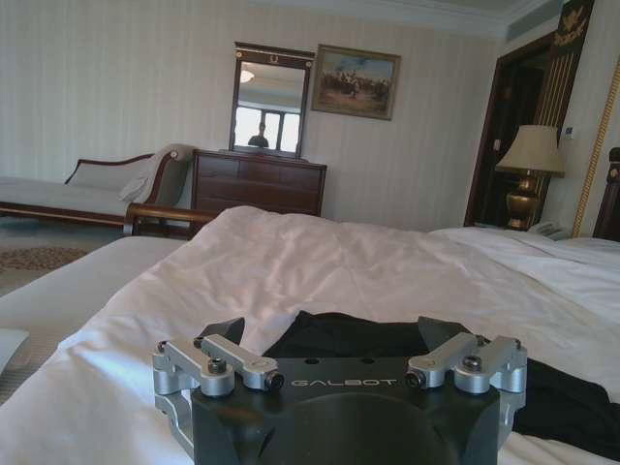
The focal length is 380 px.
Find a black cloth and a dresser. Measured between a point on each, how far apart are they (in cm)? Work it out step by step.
Black cloth: at (569, 409), depth ≈ 45.8 cm
Dresser: at (231, 179), depth ≈ 327.8 cm
Offset in the image plane ≈ 122.7 cm
Depth offset = 327.8 − 45.8 = 282.0 cm
Straight-line distance = √(offset in the image plane² + depth offset²) = √(122.7² + 282.0²) = 307.5 cm
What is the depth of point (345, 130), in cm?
369.4
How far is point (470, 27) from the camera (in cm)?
355.7
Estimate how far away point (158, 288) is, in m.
0.657
